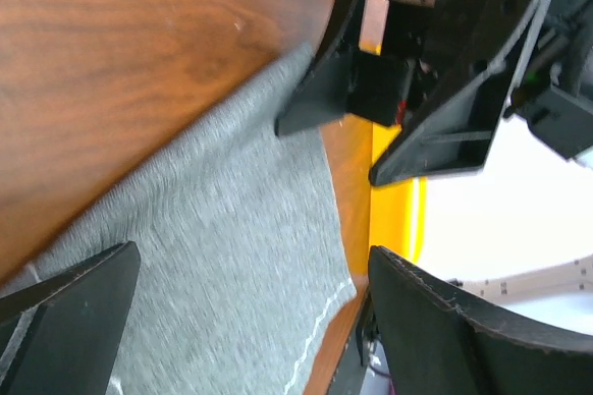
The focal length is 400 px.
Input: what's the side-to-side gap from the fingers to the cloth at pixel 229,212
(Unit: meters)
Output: 0.015 meters left
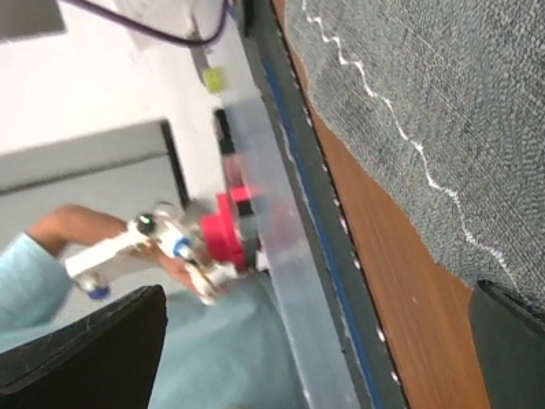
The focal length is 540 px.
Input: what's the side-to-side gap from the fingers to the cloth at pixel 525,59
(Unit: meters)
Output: 0.041 meters right
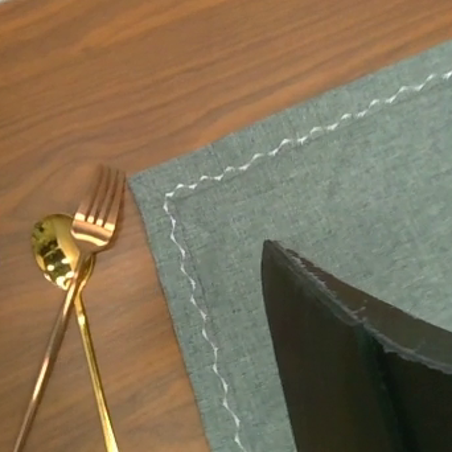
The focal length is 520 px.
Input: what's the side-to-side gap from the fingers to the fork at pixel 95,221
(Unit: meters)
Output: 0.030 meters left
